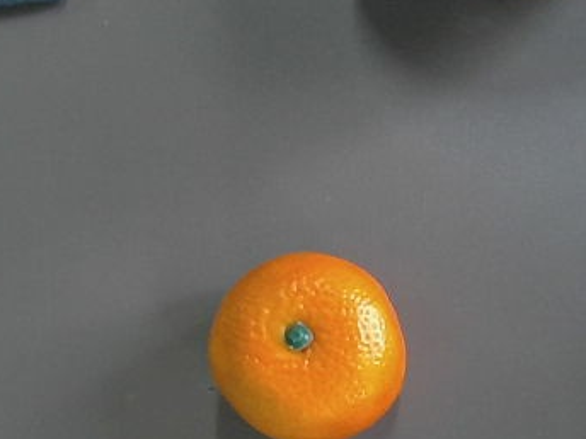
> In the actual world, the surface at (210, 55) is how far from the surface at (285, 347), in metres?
0.15 metres.
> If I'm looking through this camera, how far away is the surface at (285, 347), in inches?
10 inches.
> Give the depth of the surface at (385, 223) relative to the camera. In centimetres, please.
33 centimetres.
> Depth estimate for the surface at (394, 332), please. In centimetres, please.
28 centimetres.
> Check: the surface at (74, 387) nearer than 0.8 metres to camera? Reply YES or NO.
YES.
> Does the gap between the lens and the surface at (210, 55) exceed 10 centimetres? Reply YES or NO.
YES.
